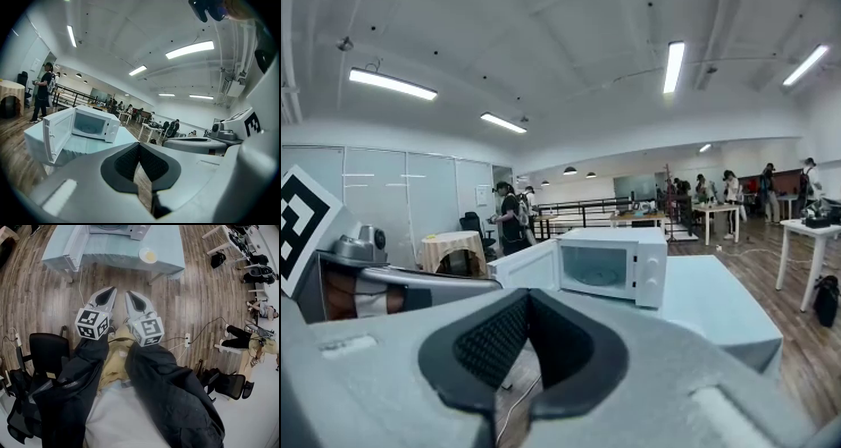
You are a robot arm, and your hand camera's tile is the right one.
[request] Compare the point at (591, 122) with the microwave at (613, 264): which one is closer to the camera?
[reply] The microwave at (613, 264) is closest.
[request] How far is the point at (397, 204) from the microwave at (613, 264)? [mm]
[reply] Just about 3261 mm.
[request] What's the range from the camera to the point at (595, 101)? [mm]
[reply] Roughly 3607 mm.
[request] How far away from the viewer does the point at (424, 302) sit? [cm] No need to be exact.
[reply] It's 8 cm away.
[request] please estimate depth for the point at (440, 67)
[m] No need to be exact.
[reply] I'd say 1.65 m.
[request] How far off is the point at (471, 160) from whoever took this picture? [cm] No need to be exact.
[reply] Close to 346 cm.
